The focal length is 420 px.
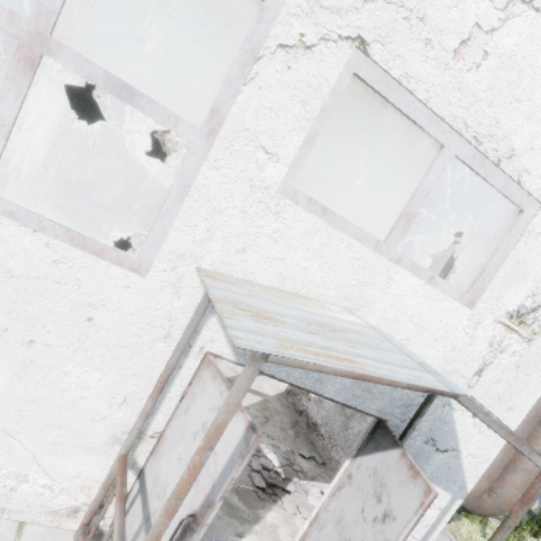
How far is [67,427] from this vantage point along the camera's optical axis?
371cm

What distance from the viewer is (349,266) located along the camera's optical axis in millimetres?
4105

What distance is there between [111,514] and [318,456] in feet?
15.3

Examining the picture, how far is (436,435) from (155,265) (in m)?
4.03

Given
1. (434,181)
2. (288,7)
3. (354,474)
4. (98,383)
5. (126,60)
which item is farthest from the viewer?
(126,60)

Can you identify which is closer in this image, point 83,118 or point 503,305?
point 503,305

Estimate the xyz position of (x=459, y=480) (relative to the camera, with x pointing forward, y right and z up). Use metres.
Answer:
(5.51, 2.54, -2.84)

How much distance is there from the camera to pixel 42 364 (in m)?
3.50

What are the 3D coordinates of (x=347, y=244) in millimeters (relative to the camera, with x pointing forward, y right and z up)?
(4034, 732, 233)

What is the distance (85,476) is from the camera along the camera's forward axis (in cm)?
389

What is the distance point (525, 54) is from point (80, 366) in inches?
193

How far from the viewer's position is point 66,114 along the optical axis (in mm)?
18846

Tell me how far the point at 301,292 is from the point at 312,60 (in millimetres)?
1964

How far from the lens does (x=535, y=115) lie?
4246 mm

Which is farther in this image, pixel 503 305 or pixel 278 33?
pixel 503 305

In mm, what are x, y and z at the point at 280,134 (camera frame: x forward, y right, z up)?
(3573, 83, 1114)

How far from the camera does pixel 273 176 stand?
12.0ft

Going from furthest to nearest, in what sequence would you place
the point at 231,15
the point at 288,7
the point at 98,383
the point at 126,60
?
the point at 126,60, the point at 231,15, the point at 98,383, the point at 288,7

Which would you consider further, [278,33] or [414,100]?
[414,100]

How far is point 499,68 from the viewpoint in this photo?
4.00 m

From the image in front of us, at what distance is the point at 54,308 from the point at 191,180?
5.08ft

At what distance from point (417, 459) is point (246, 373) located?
12.8 ft

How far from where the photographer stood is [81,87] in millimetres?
18771
